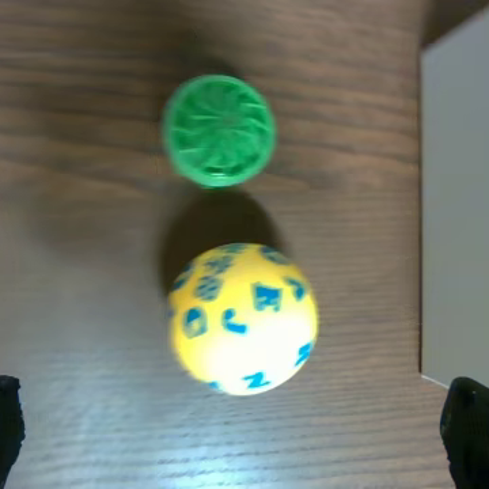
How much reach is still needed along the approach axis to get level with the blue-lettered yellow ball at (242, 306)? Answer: ~7.0 centimetres.
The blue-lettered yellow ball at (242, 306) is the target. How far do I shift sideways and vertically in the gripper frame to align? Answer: 0.7 centimetres to the right, 2.3 centimetres down.
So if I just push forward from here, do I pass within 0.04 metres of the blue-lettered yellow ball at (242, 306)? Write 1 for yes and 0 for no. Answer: 1
